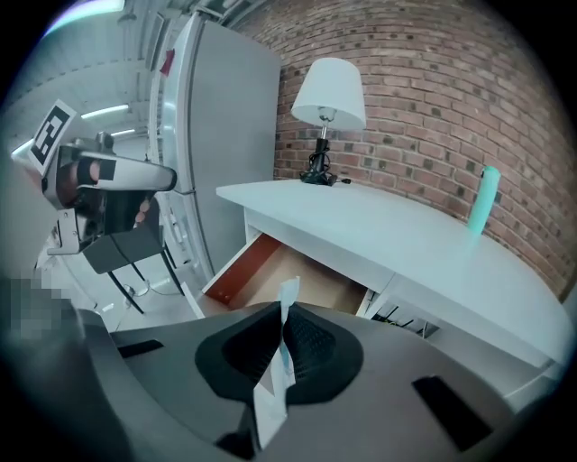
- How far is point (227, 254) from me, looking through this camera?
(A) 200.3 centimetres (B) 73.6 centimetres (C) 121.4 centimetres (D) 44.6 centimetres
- (B) 73.6 centimetres
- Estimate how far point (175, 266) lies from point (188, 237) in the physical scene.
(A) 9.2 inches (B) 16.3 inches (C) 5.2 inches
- (B) 16.3 inches
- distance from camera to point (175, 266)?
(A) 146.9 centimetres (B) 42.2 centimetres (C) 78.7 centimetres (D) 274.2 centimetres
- (C) 78.7 centimetres
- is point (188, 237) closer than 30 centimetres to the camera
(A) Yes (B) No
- (B) No
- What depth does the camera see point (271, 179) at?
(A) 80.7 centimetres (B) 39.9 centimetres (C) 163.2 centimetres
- (A) 80.7 centimetres
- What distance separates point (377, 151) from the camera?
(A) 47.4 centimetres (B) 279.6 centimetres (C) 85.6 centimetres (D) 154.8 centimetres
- (A) 47.4 centimetres
